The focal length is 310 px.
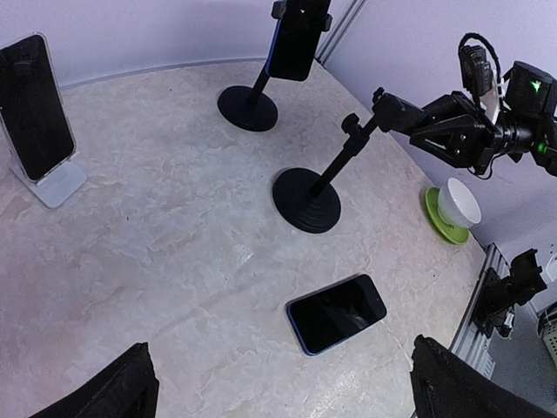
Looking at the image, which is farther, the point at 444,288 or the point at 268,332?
the point at 444,288

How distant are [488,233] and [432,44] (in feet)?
1.708

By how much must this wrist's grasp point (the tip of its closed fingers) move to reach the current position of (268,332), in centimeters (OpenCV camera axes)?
(-1.4, 9.0, 23.9)

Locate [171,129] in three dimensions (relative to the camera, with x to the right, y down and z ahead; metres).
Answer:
(-0.164, -0.121, 0.436)

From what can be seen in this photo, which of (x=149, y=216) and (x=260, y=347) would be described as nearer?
(x=260, y=347)

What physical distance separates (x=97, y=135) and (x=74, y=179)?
88 mm

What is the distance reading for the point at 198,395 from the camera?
0.262 m

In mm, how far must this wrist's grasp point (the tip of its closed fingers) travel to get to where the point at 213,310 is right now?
246

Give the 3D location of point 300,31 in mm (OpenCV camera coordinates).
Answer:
(29, -244, 374)

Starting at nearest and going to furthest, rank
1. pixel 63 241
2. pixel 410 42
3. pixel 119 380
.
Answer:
pixel 119 380, pixel 63 241, pixel 410 42

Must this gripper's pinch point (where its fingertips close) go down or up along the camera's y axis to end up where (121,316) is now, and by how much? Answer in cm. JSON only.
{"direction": "down", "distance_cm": 5.9}

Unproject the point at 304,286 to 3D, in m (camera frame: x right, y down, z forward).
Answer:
(0.032, 0.099, 0.387)

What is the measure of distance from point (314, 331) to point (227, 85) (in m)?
0.459

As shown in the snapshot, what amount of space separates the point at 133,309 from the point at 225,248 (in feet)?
0.440

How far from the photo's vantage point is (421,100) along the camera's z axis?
71.4 cm

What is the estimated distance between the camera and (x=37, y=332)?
0.221m

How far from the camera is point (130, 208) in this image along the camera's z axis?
34.2 cm

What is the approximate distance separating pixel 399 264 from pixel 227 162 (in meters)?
0.324

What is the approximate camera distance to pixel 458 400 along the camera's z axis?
0.204 ft

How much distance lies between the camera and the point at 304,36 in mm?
381

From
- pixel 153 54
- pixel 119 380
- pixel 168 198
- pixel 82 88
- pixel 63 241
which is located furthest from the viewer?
pixel 153 54

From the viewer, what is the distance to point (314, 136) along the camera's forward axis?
0.582 m

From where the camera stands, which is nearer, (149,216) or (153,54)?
(149,216)

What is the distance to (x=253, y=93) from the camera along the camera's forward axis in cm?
50.9

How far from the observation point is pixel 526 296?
17.74 inches

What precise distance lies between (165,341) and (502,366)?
25.01 inches

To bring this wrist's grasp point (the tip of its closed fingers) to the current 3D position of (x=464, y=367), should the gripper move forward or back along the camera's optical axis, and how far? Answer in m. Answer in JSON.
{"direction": "back", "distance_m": 0.027}
